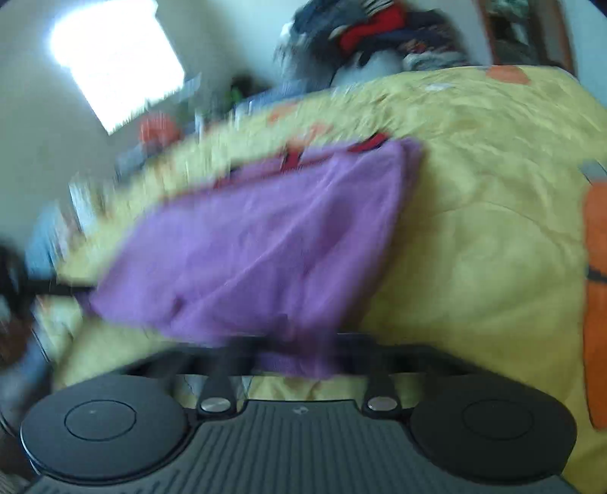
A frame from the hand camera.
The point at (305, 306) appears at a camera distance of 136mm.
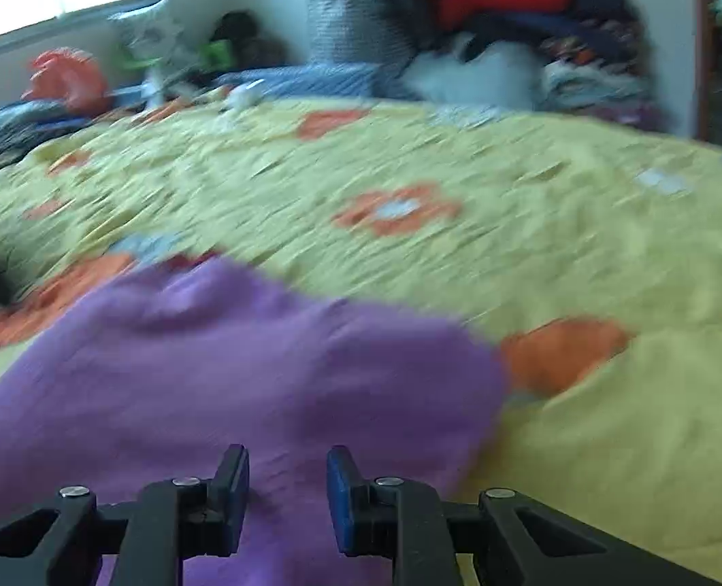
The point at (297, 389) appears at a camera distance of 192mm.
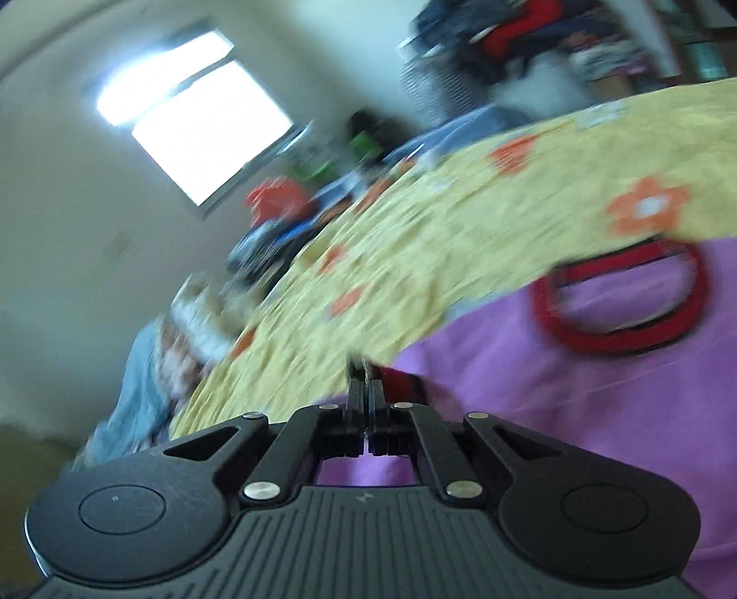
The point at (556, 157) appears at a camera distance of 429mm.
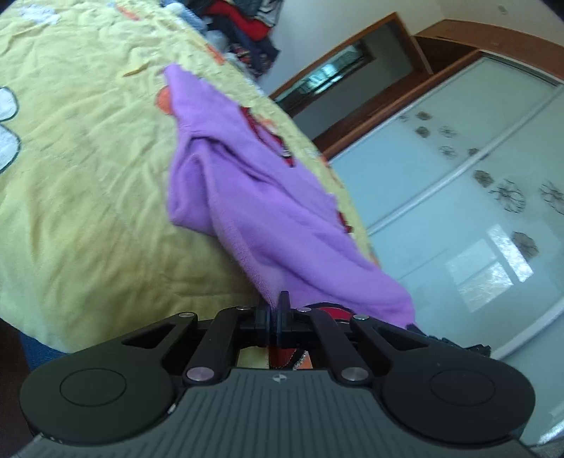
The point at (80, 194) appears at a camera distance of 119mm.
